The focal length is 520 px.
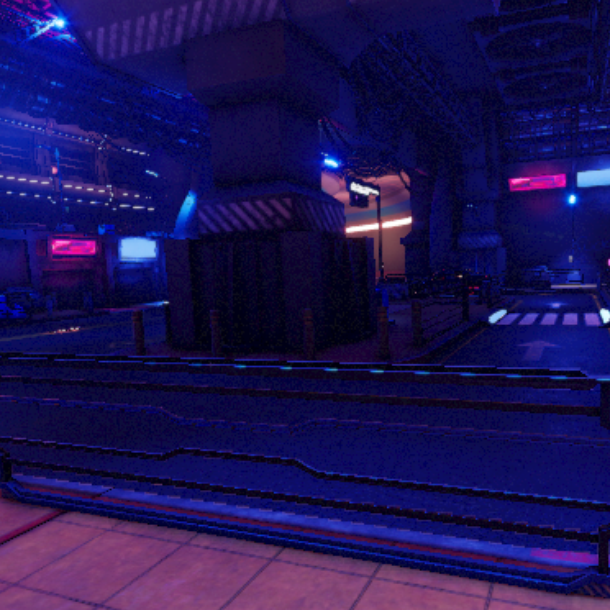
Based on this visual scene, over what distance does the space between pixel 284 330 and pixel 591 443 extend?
1005 cm

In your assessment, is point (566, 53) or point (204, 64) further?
point (566, 53)

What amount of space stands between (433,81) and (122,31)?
569 inches

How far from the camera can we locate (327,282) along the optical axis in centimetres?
1289

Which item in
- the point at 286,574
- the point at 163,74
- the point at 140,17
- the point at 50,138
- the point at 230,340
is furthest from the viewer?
the point at 50,138

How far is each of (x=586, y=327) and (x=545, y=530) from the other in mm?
13972

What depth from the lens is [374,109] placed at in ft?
83.2

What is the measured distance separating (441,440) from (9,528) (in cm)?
415

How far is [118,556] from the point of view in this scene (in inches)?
145

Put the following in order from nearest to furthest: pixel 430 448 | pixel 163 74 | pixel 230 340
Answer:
1. pixel 430 448
2. pixel 230 340
3. pixel 163 74

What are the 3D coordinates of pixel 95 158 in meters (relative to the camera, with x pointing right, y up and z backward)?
(-16.07, 11.50, -45.43)

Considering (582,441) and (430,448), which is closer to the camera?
(582,441)

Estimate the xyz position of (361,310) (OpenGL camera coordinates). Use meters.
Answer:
(1.68, -0.19, -14.77)

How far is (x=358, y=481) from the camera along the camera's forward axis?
329cm

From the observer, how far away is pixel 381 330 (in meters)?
10.3

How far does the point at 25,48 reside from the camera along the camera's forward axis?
26.3 metres

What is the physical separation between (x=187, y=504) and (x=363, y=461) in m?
1.90

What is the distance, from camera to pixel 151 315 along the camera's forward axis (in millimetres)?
28133

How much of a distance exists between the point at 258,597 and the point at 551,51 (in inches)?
1089

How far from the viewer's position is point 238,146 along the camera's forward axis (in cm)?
1355

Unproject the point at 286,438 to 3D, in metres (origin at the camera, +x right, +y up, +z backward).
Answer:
(-0.19, -1.66, -6.50)

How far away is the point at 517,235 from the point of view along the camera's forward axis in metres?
37.4

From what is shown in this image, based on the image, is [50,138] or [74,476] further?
[50,138]
